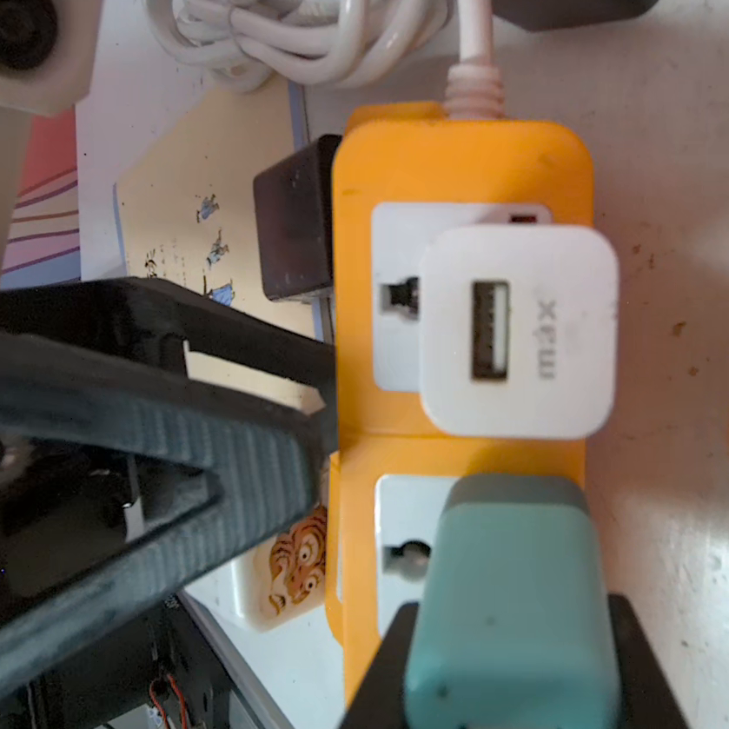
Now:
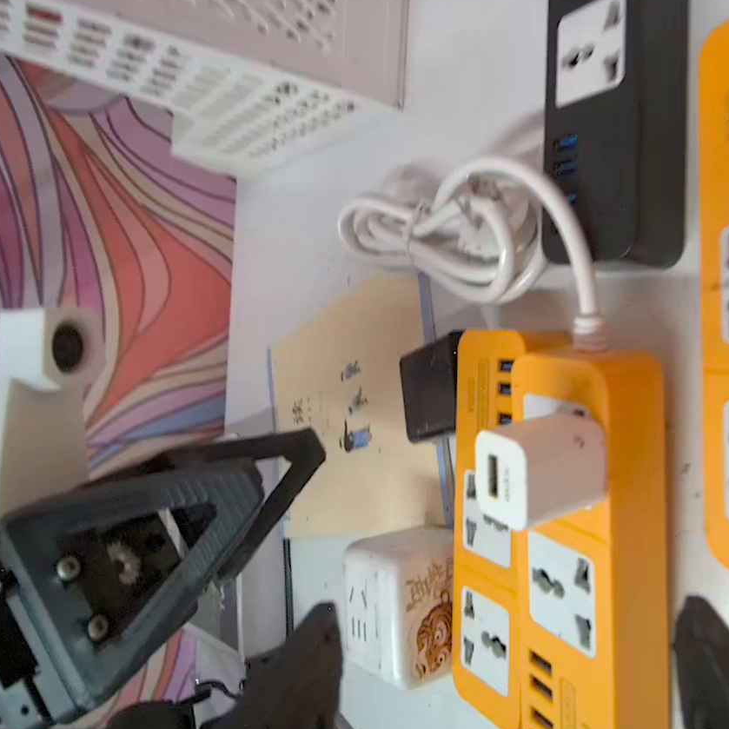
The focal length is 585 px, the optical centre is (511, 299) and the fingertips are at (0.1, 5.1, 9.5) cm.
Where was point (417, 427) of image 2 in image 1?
[276, 279]
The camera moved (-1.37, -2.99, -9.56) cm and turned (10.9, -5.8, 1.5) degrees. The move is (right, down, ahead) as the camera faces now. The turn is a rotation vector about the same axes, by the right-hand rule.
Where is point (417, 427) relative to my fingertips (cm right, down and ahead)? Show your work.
In image 1: (276, 279)
Lens distortion: small
With the camera's turn undone = (276, 279) rotated by (-10.9, 5.8, -1.5) degrees = (341, 395)
Shift in x = 341 - 417 = -76 px
Pixels from centre = 341 - 511 = -170 px
Depth = (focal length * move right - pixels from centre * move ahead) / shift = (585 * (-1.37) - (-170) * (-9.56)) / (-76) = (-801.45 - 1625.2) / (-76) = -2426.65 / (-76) = 31.9 cm
Right of the camera ≈ -5.1 cm
Down from the camera ≈ 6.5 cm
From the fingertips = (right, down, depth) - fingertips = (-5.1, 6.5, 31.9) - (0.1, 5.1, 9.5) = (-5.2, 1.4, 22.4) cm
Between the fingers? no
